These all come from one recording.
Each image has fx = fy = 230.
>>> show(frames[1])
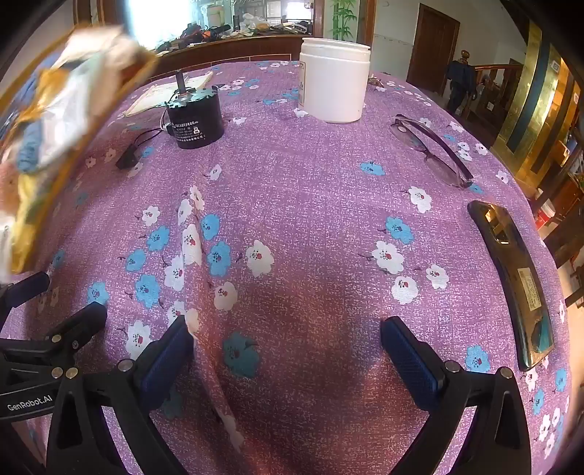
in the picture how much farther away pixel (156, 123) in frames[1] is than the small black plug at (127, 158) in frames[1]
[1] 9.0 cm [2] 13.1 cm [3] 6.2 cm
[3] 6.2 cm
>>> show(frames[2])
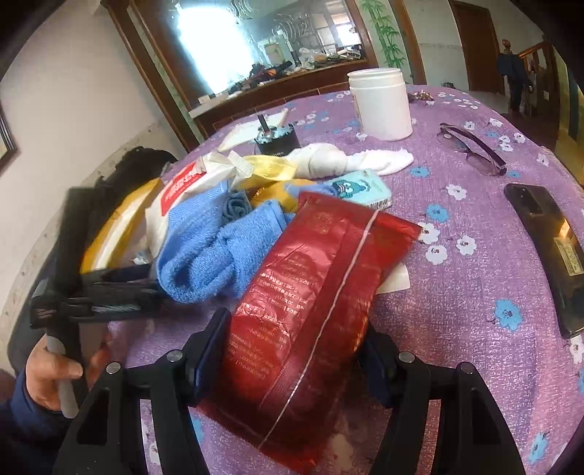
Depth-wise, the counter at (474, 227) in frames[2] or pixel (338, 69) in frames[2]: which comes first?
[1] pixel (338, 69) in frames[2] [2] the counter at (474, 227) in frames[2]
[2] the counter at (474, 227) in frames[2]
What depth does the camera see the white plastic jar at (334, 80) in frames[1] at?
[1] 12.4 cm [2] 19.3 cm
[2] 19.3 cm
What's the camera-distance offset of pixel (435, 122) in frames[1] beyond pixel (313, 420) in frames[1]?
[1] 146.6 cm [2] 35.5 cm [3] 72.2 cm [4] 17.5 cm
[4] 17.5 cm
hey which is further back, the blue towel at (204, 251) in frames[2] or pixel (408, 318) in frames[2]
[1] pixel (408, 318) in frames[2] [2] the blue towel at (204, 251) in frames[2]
[2] the blue towel at (204, 251) in frames[2]
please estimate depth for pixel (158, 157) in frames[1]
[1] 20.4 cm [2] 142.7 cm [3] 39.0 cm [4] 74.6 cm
[1] 20.4 cm
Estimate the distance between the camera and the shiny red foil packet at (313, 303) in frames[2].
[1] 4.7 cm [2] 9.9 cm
[2] 9.9 cm
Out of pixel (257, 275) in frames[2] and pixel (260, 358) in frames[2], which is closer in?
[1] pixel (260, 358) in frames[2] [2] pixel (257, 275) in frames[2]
[1] pixel (260, 358) in frames[2]
